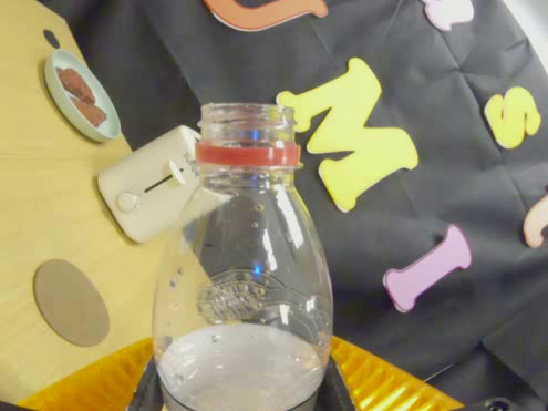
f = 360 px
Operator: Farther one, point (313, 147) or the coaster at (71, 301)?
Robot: point (313, 147)
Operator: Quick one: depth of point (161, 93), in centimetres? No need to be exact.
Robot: 77 centimetres
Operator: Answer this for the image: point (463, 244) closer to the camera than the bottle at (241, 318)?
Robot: no
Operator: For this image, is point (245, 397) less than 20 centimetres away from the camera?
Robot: yes
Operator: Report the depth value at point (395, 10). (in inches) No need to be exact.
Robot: 34 inches
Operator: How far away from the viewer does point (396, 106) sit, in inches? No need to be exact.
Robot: 35 inches
